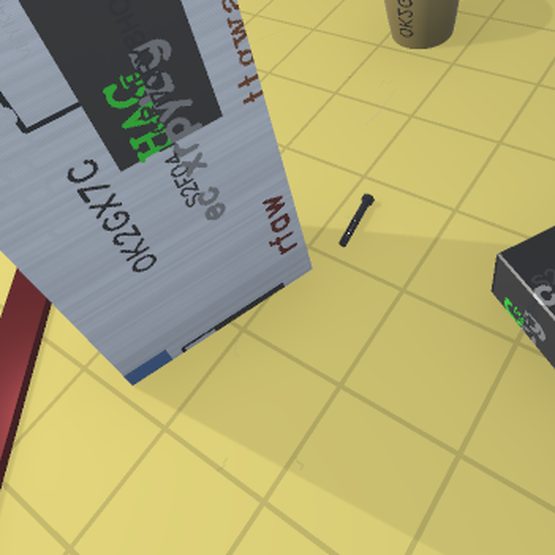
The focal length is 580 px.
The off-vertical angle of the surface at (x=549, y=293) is 90°.
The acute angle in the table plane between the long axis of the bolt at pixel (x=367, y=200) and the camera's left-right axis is 61°.
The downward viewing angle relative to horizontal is 54°.
